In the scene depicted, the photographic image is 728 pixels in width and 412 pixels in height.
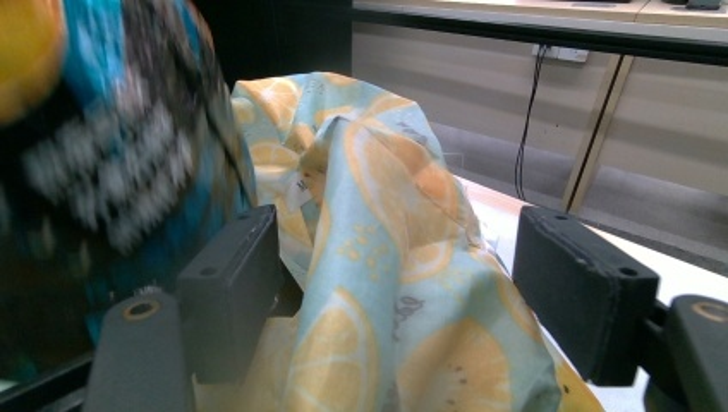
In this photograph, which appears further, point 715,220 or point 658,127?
point 715,220

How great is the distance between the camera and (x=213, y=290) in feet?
0.216

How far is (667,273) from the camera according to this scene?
1.143ft

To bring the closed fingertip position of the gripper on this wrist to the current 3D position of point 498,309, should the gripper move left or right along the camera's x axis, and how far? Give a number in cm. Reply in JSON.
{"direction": "right", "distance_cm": 2.6}

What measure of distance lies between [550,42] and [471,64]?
0.503 m

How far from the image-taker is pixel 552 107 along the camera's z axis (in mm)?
1333

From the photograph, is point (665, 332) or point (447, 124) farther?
point (447, 124)

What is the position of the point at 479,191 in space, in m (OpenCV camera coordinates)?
(0.150, -0.018, 0.480)

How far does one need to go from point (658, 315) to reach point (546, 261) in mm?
23

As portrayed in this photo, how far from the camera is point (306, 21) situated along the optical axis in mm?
1246

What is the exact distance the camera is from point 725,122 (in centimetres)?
108.9

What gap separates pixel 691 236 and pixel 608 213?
0.267m

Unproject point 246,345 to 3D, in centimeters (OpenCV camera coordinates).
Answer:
(-2.4, 2.8, 7.5)

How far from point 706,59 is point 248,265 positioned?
1059mm

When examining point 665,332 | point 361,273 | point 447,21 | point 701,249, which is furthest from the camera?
point 701,249

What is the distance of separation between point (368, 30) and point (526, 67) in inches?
27.86

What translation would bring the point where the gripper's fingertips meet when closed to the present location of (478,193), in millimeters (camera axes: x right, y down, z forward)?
(137, -22, 362)

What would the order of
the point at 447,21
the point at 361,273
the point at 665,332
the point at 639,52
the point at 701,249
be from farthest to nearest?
the point at 701,249
the point at 447,21
the point at 639,52
the point at 361,273
the point at 665,332

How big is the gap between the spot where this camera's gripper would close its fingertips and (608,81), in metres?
1.402

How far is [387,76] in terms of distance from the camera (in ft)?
5.558

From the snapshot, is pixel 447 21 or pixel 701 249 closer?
pixel 447 21

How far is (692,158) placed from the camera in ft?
3.856

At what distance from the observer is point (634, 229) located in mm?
1402

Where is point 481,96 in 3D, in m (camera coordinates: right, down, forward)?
(0.466, -0.427, 1.467)

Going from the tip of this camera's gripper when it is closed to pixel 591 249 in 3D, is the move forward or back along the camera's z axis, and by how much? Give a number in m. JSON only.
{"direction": "back", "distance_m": 0.035}

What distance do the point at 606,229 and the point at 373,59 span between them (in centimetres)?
119.6

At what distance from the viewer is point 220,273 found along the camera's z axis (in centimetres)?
6.7
